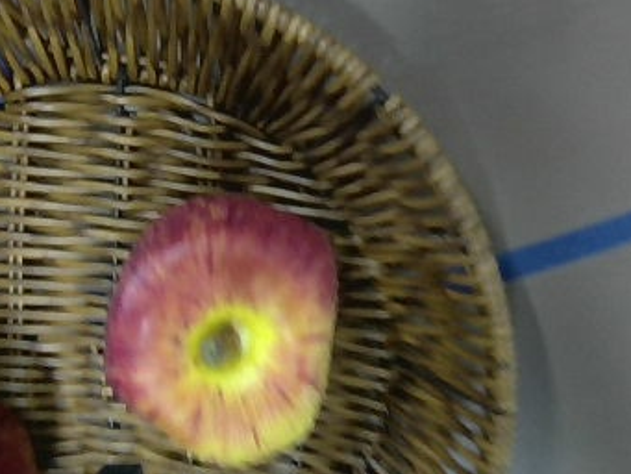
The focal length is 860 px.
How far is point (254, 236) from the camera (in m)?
0.215
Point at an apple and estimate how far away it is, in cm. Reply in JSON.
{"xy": [222, 310], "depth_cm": 21.1}
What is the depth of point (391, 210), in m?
0.255
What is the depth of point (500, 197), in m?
0.271
